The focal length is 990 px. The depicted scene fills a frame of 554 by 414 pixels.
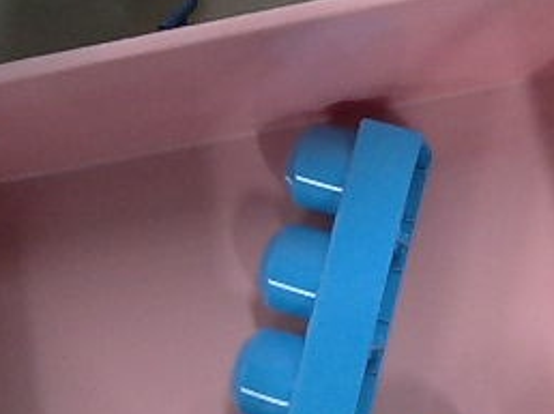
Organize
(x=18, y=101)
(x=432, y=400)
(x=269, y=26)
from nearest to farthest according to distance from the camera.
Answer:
1. (x=269, y=26)
2. (x=18, y=101)
3. (x=432, y=400)

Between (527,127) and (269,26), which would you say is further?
(527,127)

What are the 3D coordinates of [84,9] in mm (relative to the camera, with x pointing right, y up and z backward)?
(-65, 67, -337)

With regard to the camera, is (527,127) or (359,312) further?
(527,127)

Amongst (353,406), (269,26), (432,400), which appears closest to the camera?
(269,26)

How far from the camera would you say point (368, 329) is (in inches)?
11.23

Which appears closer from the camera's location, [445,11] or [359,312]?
[445,11]

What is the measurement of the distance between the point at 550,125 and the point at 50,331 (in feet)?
0.575

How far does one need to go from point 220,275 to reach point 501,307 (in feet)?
0.297

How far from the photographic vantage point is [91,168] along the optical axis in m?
0.333

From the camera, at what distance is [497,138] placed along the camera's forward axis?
1.039 ft

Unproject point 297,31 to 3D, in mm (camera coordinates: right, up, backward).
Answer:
(5, 41, -229)

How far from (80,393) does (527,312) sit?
14.5cm

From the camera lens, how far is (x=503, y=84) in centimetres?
31.7

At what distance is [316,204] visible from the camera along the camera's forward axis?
1.000 ft

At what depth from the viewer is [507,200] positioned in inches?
12.40

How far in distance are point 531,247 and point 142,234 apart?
126 mm

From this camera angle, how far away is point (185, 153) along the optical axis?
33.0 cm

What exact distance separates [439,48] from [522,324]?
0.323ft

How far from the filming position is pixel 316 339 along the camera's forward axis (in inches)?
11.31

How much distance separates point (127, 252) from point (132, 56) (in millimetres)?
114

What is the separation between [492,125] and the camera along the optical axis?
0.317 meters

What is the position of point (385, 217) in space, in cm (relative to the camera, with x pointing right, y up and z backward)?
(3.1, -0.3, -28.7)
